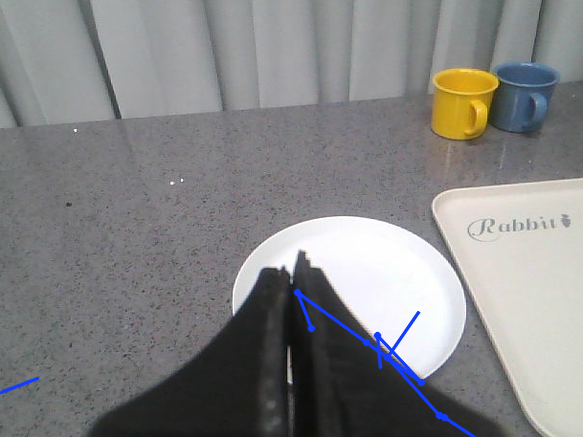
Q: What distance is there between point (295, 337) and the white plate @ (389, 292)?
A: 31.8 cm or so.
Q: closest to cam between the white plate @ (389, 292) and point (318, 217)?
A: The white plate @ (389, 292) is nearer.
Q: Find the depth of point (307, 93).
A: Close to 69.4 cm.
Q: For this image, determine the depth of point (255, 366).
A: Its depth is about 7.3 cm.
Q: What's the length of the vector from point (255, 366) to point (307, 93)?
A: It comes to 65.6 cm.
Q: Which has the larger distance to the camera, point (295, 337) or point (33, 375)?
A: That would be point (33, 375).
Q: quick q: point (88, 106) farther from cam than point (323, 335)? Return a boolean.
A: True
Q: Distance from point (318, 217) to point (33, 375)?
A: Close to 28.5 cm.
